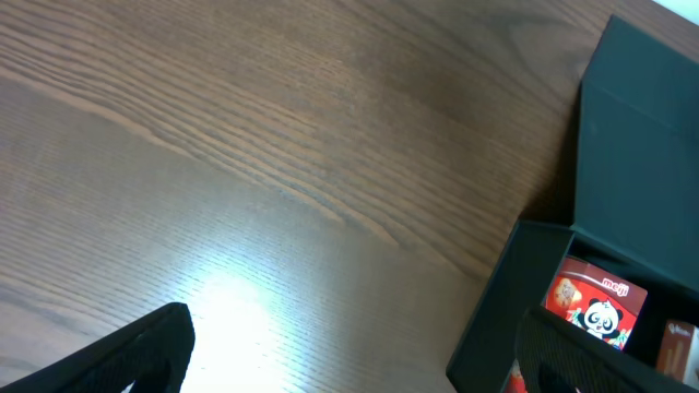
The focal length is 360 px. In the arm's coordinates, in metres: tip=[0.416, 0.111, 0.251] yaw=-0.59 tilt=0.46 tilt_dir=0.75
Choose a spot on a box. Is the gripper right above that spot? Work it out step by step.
Box: pixel (631, 230)
Going straight down, the gripper lands at: (320, 227)
Offset right in the picture ≈ 0.273 m
Offset up in the picture ≈ 0.004 m
Picture right, in the arm's axes = (cos(yaw), sin(yaw)) = (cos(-0.59), sin(-0.59)) = (0.831, -0.556)
Picture up, in the arm's axes = (-sin(yaw), cos(yaw)) = (0.556, 0.831)
Move = offset right × picture right + offset up × picture up = 0.273 × (0.831, -0.556) + 0.004 × (0.556, 0.831) = (0.229, -0.148) m
Goal = tip + move = (0.416, 0.111) + (0.229, -0.148) = (0.645, -0.037) m
Length of the move = √(0.229² + (-0.148)²) = 0.273 m
Lined up (within 0.02 m)? 0.273 ≥ 0.02, so no
